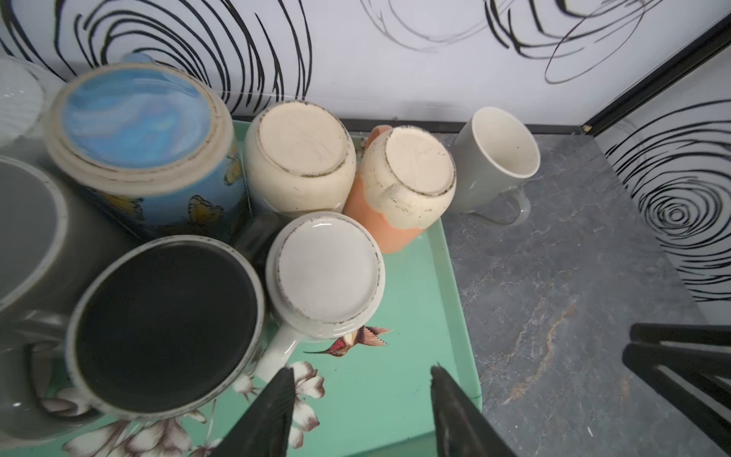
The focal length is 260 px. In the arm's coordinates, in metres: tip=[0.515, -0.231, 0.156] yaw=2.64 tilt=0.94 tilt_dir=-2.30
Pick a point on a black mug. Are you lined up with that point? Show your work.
Black mug: at (166, 324)
Spot straight below the gripper: (314, 367)
Offset right in the image ≈ -0.084 m
Offset up in the image ≈ 0.020 m
Image right, in the arm's axes = (cos(yaw), sin(yaw)) = (cos(2.64), sin(2.64)) = (-0.877, 0.481)
Image up, in the arm's axes = (-sin(yaw), cos(yaw)) = (-0.481, -0.877)
Move = offset right × image right + offset up × image up = -0.084 × (-0.877, 0.481) + 0.020 × (-0.481, -0.877) = (0.064, -0.058) m
Goal = tip + move = (0.515, -0.231) + (0.064, -0.058) = (0.579, -0.289) m
Distance to move = √(0.064² + (-0.058)²) = 0.086 m
Lined up (within 0.02 m)? 0.086 ≥ 0.02, so no
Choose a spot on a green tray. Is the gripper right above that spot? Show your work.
Green tray: at (396, 396)
Spot straight below the gripper: (314, 367)
Offset right in the image ≈ 0.075 m
Offset up in the image ≈ -0.022 m
Image right, in the arm's axes = (cos(yaw), sin(yaw)) = (cos(2.64), sin(2.64)) = (-0.877, 0.481)
Image up, in the arm's axes = (-sin(yaw), cos(yaw)) = (-0.481, -0.877)
Move = offset right × image right + offset up × image up = 0.075 × (-0.877, 0.481) + (-0.022) × (-0.481, -0.877) = (-0.055, 0.055) m
Goal = tip + move = (0.515, -0.231) + (-0.055, 0.055) = (0.460, -0.176) m
Distance to move = √((-0.055)² + 0.055²) = 0.078 m
Lined up (within 0.02 m)? 0.078 ≥ 0.02, so no
